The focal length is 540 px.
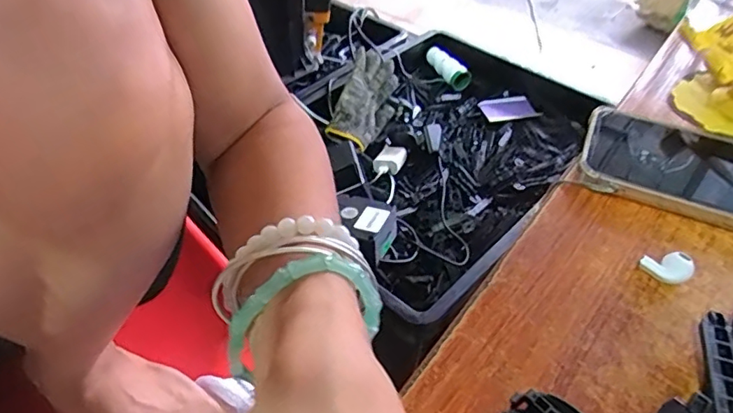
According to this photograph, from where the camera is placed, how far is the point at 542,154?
900 millimetres

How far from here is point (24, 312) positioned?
0.25 meters

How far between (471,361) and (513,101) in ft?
2.72

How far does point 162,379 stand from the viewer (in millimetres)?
423

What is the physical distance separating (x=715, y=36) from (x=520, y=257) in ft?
0.79

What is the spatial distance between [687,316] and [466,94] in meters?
0.80

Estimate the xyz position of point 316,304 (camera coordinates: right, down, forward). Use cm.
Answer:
(-1.5, 3.0, 16.5)

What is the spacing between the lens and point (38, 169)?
169 millimetres

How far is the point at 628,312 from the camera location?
272 mm

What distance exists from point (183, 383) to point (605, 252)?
32.4 centimetres

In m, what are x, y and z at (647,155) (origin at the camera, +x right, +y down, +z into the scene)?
(0.299, -0.055, 0.580)

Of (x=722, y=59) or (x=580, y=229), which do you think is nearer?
(x=580, y=229)

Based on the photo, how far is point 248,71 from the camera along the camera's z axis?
10.30 inches

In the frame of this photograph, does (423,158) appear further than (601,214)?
Yes

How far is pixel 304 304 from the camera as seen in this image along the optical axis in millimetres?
165

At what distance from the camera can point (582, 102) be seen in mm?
924

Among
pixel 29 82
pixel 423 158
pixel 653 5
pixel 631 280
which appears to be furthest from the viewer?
pixel 653 5

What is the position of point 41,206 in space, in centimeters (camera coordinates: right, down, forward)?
(-10.9, 0.0, 18.3)

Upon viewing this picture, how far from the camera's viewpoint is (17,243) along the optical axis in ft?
0.65

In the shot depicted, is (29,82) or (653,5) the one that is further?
(653,5)

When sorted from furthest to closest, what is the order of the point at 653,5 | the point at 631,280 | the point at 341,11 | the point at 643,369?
the point at 653,5 → the point at 341,11 → the point at 631,280 → the point at 643,369

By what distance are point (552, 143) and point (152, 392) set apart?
74.3 cm

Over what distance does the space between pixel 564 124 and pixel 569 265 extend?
73.6cm
